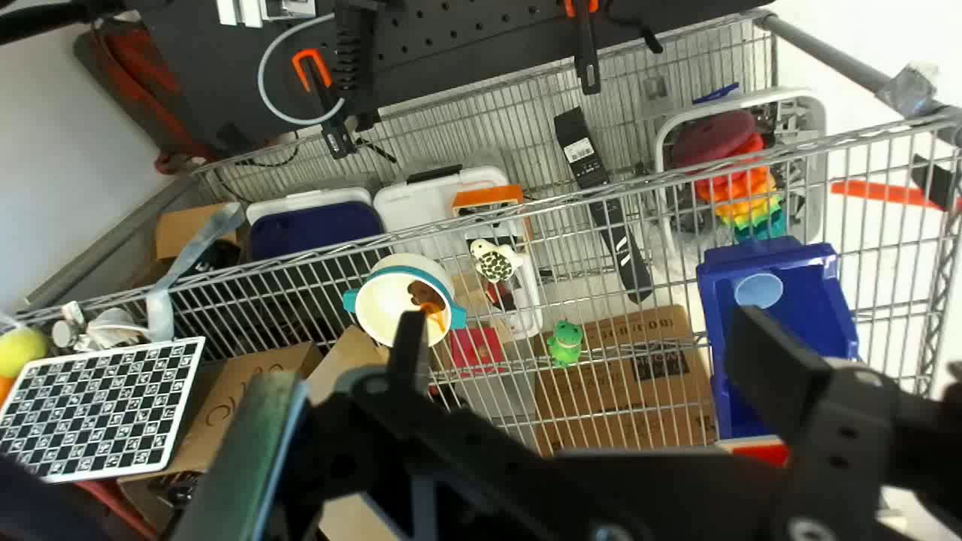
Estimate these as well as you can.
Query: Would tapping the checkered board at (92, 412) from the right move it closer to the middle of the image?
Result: no
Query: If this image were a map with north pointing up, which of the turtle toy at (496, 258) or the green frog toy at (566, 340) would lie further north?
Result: the turtle toy
